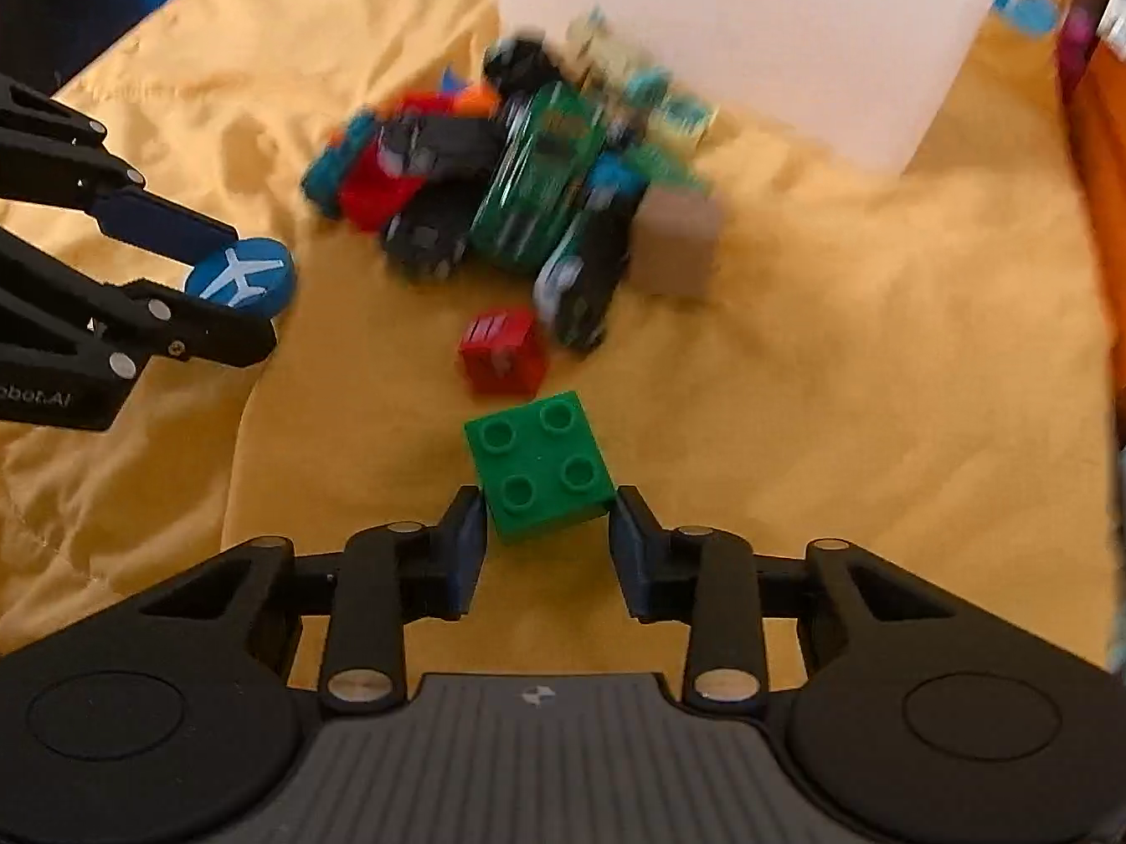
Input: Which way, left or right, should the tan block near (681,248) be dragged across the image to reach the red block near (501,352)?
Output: left
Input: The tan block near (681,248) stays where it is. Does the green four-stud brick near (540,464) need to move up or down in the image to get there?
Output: up
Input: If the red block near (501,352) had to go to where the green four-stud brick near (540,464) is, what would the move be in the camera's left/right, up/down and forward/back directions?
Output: right: 0.5 in; down: 1.0 in; back: 1.8 in
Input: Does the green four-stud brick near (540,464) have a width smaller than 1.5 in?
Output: yes
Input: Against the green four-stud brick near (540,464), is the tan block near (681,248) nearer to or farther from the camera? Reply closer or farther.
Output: farther
